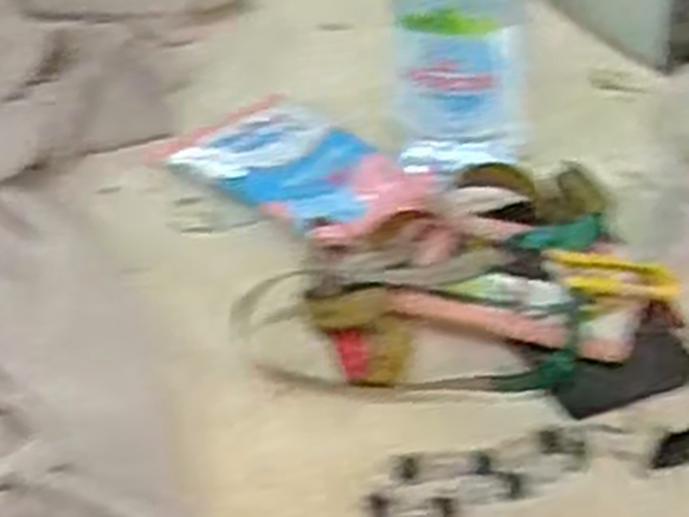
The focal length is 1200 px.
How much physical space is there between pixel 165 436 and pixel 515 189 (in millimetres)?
263

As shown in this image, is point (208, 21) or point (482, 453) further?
point (208, 21)

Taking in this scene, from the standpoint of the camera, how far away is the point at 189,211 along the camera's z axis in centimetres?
73.5

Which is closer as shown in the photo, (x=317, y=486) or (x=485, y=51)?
(x=317, y=486)

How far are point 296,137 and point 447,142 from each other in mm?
105

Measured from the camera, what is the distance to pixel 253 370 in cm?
61.0

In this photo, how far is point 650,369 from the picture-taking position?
1.950 feet

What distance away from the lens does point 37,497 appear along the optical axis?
0.514 metres

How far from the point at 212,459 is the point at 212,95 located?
14.22 inches

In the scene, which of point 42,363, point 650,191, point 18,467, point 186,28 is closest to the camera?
point 18,467

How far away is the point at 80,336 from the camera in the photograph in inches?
23.52

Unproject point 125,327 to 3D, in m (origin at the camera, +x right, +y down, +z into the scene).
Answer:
(-0.111, 0.035, 0.611)

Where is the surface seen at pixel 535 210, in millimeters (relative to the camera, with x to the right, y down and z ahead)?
(109, -28, 693)

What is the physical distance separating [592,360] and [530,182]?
0.471ft

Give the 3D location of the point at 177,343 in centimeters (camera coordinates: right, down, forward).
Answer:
(-8.5, 4.3, 61.3)

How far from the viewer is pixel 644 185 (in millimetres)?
702

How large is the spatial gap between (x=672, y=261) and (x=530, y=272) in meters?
0.085

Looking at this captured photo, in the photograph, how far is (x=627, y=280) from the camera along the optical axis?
2.105ft

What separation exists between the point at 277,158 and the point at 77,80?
14.2 centimetres

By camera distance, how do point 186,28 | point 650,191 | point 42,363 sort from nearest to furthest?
point 42,363, point 650,191, point 186,28

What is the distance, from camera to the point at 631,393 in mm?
587

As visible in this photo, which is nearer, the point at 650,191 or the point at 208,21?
the point at 650,191

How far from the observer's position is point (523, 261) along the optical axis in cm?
64.9
